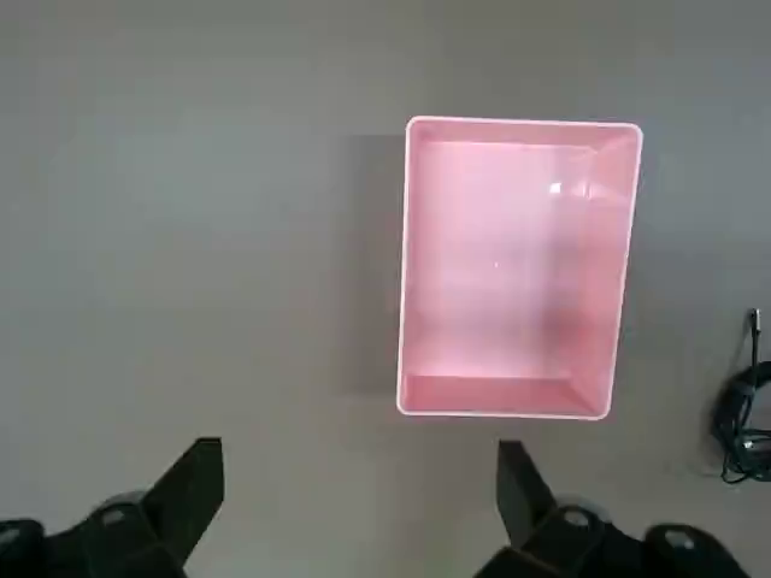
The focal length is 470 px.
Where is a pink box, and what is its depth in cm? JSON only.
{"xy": [517, 265], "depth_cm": 59.2}
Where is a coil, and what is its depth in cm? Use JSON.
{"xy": [742, 416], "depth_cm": 61.6}
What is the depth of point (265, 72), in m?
0.552
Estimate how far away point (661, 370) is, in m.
0.615
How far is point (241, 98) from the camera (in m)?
0.557
